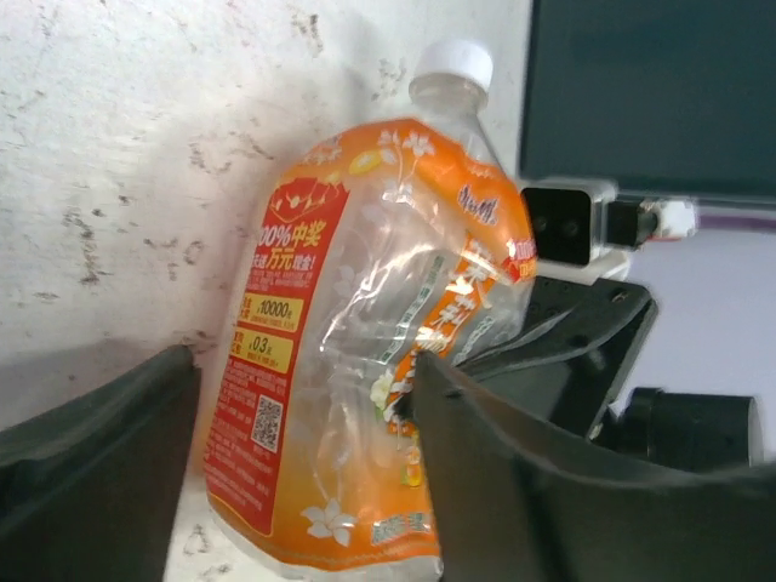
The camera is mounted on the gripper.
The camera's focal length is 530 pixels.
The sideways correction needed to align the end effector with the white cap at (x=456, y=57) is 56 mm to the right.
